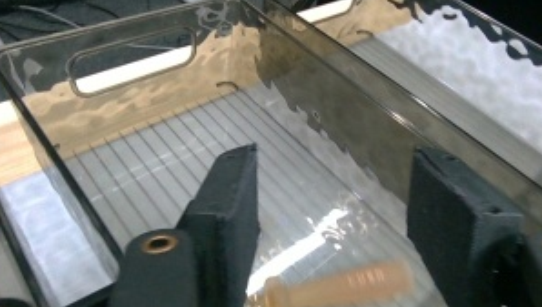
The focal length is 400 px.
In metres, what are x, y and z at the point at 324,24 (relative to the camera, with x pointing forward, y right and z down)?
(0.360, 0.050, -0.119)

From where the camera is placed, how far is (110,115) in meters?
0.269

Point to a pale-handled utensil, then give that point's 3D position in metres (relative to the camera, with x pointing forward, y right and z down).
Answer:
(342, 287), at (0.211, 0.039, 0.073)

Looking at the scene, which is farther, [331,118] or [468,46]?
[468,46]

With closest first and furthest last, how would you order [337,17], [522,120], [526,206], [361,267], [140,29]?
[526,206] → [361,267] → [140,29] → [522,120] → [337,17]

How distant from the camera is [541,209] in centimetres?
18.5

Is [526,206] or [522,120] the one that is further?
[522,120]

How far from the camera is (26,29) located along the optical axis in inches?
55.46

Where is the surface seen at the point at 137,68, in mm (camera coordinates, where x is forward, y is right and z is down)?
(282, -92, -60)

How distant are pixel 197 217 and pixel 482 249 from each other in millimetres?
52

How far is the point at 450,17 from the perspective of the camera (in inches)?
13.22

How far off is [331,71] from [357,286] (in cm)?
12.4

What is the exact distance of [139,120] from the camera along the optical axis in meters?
0.282

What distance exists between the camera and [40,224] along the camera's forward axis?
8.89 inches

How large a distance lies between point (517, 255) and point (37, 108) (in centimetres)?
24.9

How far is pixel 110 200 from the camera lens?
0.240 m

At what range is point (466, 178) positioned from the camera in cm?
7.9

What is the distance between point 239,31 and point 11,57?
0.142 meters
